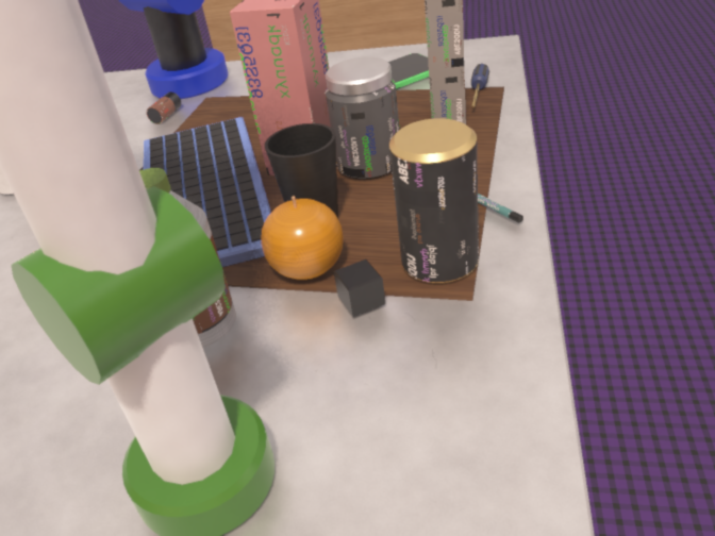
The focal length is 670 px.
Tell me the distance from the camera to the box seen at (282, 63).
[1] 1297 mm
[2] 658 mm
[2]

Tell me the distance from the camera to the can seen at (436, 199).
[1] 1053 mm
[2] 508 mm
[2]

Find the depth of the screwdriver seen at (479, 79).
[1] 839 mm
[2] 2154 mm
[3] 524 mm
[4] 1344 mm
[1]

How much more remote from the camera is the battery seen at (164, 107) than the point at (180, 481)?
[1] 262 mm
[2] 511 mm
[2]

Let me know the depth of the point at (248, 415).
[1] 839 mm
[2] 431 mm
[2]

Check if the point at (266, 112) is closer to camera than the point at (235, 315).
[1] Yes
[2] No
[2]

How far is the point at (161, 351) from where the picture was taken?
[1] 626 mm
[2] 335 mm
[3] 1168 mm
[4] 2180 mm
[2]

